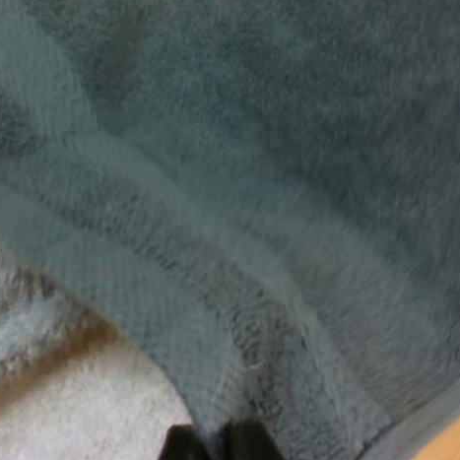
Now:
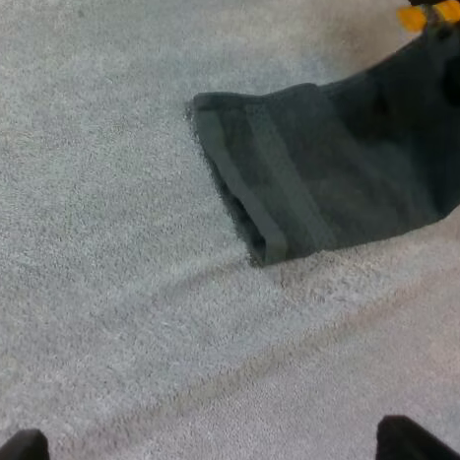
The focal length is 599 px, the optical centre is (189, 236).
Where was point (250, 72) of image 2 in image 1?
out of view
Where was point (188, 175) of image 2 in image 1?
out of view
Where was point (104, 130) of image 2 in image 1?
out of view
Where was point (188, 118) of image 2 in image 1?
out of view
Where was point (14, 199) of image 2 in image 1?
out of view
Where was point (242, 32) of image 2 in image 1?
out of view
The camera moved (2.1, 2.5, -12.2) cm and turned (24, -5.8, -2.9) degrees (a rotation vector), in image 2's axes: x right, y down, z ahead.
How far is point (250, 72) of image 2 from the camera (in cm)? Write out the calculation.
Match in image 1: out of view, so can't triangulate
Estimated depth ≈ 47.6 cm
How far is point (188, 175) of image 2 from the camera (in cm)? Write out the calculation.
Match in image 1: out of view, so can't triangulate
Estimated depth ≈ 39.9 cm
